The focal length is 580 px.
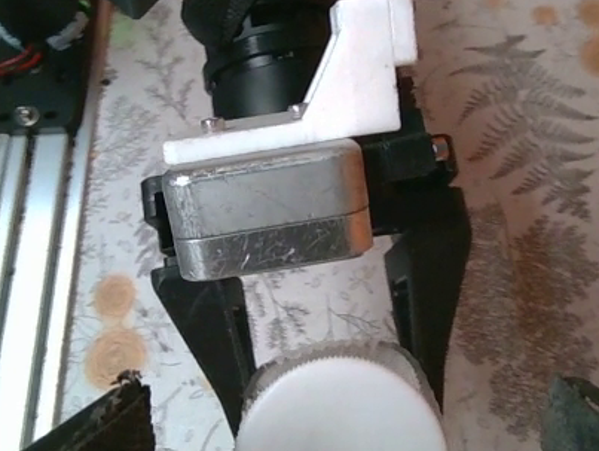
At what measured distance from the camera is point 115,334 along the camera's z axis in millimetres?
381

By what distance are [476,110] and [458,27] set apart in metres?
0.08

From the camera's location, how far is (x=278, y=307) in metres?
0.38

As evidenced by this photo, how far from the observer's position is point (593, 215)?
0.38 m

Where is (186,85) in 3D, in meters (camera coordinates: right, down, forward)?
(-0.085, -0.106, 0.444)

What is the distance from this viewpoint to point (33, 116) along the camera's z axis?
42.9 centimetres

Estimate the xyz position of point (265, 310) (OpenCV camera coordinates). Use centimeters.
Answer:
(-2.2, 5.5, 37.7)

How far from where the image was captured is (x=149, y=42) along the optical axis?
0.46m

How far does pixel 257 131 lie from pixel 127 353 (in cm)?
29.0

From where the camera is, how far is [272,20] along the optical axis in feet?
0.63

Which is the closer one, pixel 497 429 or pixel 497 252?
pixel 497 429

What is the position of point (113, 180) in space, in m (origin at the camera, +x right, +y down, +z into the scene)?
(-0.132, -0.032, 0.421)

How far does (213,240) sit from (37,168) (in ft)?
1.17

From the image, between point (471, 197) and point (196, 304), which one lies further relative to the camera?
point (471, 197)

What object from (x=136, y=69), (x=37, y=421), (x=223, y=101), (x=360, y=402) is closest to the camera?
(x=360, y=402)

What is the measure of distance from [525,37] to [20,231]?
397mm

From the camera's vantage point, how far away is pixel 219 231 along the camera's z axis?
0.384 feet

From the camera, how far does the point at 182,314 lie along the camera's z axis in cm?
17.8

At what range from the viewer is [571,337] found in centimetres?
35.2

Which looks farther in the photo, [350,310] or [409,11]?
[350,310]

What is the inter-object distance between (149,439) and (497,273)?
31.3 centimetres

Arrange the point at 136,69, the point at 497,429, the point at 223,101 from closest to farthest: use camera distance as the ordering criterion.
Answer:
the point at 223,101, the point at 497,429, the point at 136,69

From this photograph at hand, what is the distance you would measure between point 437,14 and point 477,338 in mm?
254
